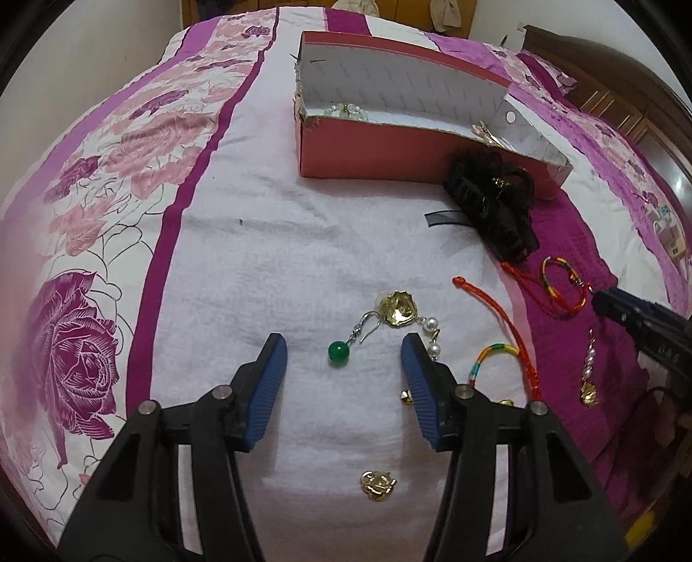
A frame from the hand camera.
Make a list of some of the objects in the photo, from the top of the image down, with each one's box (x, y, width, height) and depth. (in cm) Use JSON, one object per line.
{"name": "red cardboard box", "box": [295, 32, 278, 167], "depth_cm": 26.3}
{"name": "black hair clip", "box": [443, 151, 96, 112], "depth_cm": 13.9}
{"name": "orange cord bracelet", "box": [501, 256, 92, 63], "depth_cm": 13.7}
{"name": "orange cord bracelet", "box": [452, 277, 90, 123], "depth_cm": 11.1}
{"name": "green bead earring", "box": [328, 311, 53, 55], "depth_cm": 11.2}
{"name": "gold brooch", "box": [360, 471, 37, 30], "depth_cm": 8.7}

